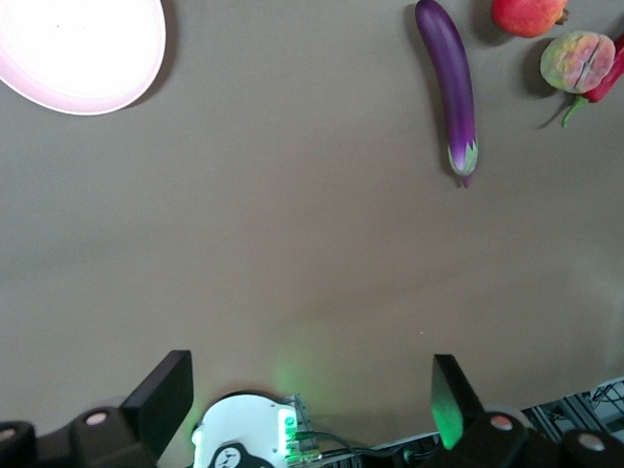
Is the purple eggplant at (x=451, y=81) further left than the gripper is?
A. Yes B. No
B. No
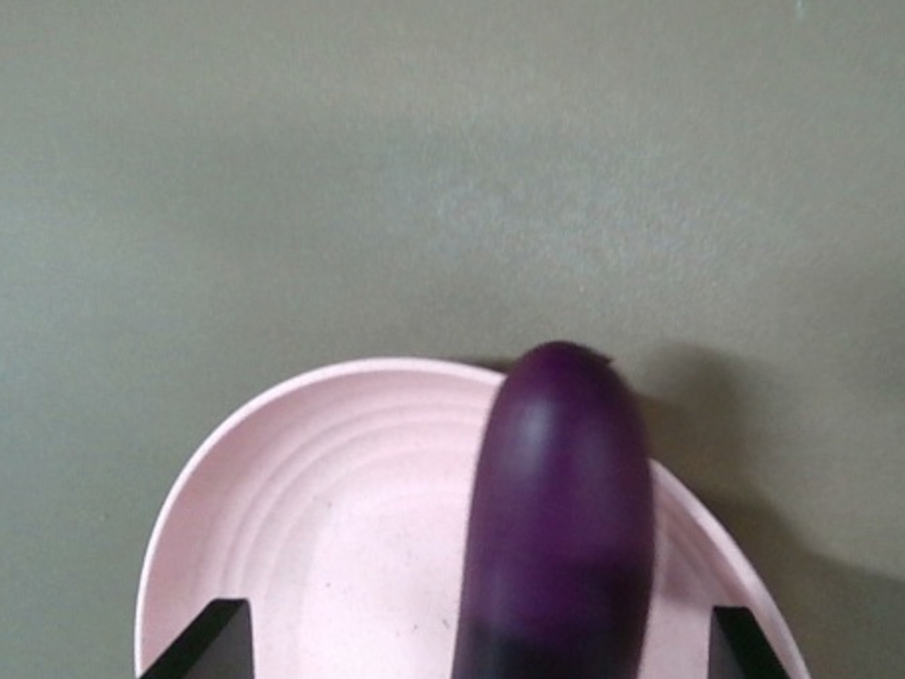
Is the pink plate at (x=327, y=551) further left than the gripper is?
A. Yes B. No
A. Yes
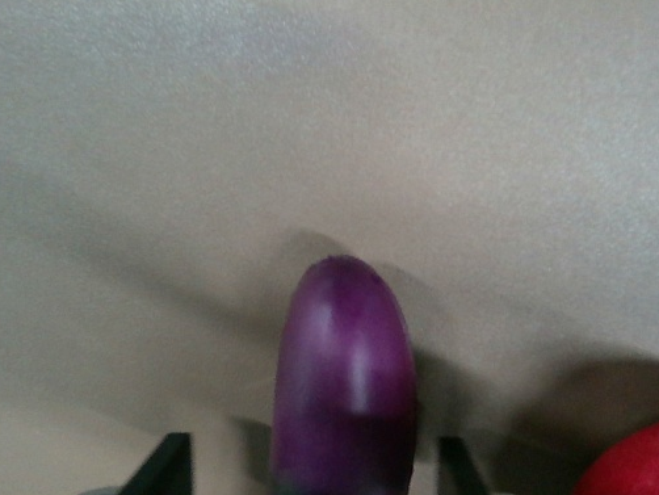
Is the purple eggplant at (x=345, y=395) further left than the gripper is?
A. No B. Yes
A. No
